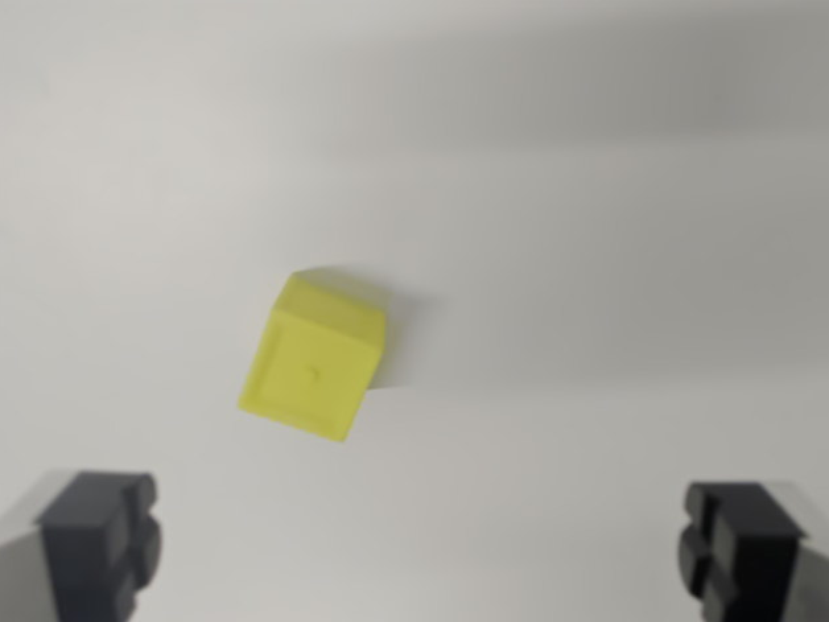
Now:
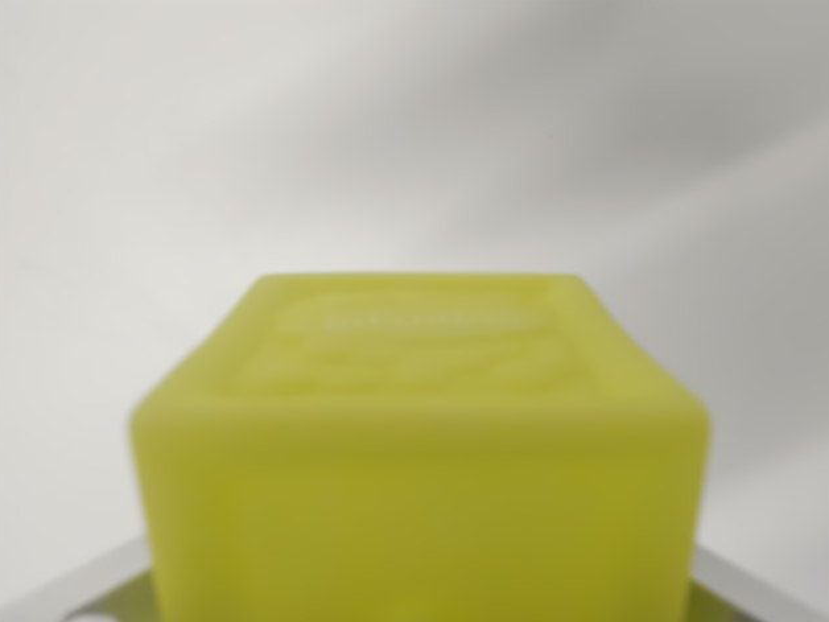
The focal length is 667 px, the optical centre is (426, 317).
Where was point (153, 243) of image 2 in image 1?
[114, 258]
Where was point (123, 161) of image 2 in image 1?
[114, 193]
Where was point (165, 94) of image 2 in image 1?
[167, 160]
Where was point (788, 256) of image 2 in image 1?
[558, 436]
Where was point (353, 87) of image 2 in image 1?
[310, 213]
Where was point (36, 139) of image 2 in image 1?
[50, 149]
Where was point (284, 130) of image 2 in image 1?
[248, 221]
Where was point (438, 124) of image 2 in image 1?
[361, 262]
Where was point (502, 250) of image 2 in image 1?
hidden
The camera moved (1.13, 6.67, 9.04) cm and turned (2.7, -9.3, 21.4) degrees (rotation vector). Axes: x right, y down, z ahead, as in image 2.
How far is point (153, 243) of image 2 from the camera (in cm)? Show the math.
Match in image 1: (114, 258)
Lens distortion: small
With the camera's turn undone = (114, 258) rotated by (-2.7, 9.3, -21.4) degrees = (241, 383)
Shift in y = 383 - 243 = 140 px
Pixels from centre = 383 - 317 = 66 px
Depth = (focal length · move down - pixels from centre · move ahead) / shift = (667 · 6.67 - 66 · 9.04) / 140 = (4448.89 - 596.64) / 140 = 3852.25 / 140 = 27.5 cm
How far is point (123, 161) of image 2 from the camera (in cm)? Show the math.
Match in image 1: (114, 193)
Lens distortion: small
With the camera's turn undone = (114, 193) rotated by (-2.7, 9.3, -21.4) degrees = (220, 326)
Shift in y = 326 - 161 = 165 px
Pixels from centre = 326 - 317 = 9 px
Depth = (focal length · move down - pixels from centre · move ahead) / shift = (667 · 6.67 - 9 · 9.04) / 165 = (4448.89 - 81.36) / 165 = 4367.53 / 165 = 26.5 cm
